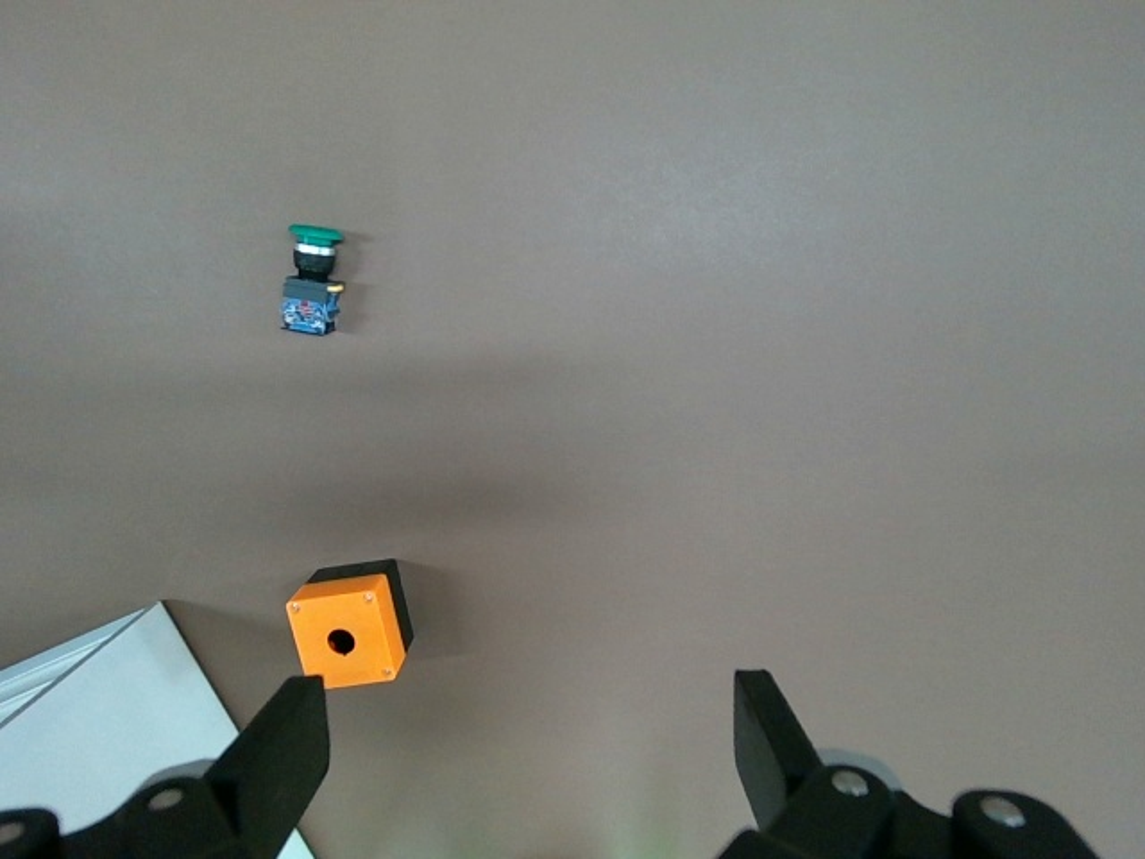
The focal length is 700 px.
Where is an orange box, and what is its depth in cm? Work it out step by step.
Location: (351, 627)
Opposite edges: (342, 565), (358, 684)
Apparent size = sqrt((358 - 342)**2 + (684 - 565)**2) = 120 px
Actual size ~ 9.7 cm
Distance from the camera = focal length * actual size / apparent size = 700 * 9.7 / 120 = 56.6 cm
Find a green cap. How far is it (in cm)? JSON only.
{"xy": [319, 237], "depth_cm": 50.0}
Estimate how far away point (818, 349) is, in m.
0.544
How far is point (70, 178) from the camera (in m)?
0.521
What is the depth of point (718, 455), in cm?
56.5
